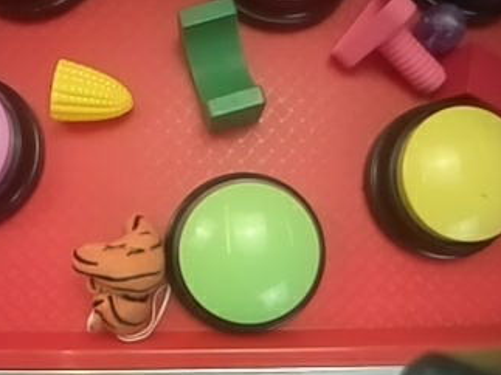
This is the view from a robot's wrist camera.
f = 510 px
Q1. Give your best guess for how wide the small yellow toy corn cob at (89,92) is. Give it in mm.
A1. It's about 27 millimetres across.

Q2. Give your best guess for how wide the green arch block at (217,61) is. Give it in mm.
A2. It's about 31 millimetres across.

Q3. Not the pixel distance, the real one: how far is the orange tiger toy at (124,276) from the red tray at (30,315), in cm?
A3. That's roughly 7.6 centimetres.

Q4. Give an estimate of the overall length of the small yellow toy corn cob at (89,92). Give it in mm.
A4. Probably 40 millimetres.

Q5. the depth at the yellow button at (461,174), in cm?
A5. 26.1 centimetres.

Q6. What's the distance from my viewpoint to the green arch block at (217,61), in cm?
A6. That's 27.8 centimetres.

